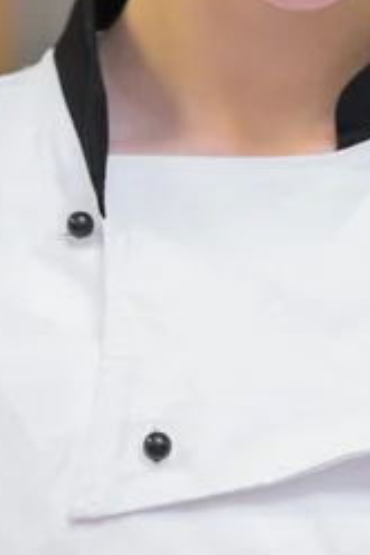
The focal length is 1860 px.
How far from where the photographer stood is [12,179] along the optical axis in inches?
43.1

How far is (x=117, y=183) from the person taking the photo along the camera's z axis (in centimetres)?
108

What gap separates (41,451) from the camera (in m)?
1.03

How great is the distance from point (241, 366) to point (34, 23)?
465 cm

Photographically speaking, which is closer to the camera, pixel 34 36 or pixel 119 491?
pixel 119 491

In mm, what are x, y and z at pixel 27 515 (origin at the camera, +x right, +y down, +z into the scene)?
(-86, 130, 1026)

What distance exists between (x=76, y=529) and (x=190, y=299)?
0.14 m

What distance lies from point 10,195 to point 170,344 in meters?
0.14

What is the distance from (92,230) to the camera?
1.07 meters

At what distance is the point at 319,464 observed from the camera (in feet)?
3.25

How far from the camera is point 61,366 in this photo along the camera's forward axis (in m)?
1.03

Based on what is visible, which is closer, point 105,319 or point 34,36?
point 105,319

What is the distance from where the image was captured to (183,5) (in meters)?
1.12

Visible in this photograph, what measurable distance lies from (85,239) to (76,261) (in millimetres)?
15

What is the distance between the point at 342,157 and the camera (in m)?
1.08

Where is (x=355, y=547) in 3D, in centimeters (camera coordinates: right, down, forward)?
(9, 14, 100)

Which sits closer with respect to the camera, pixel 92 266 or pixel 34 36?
pixel 92 266

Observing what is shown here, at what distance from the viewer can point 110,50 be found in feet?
3.87

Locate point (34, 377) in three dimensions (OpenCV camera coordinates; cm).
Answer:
(-8, 6, 103)

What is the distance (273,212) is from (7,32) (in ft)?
20.9

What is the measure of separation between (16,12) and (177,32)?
16.4 feet
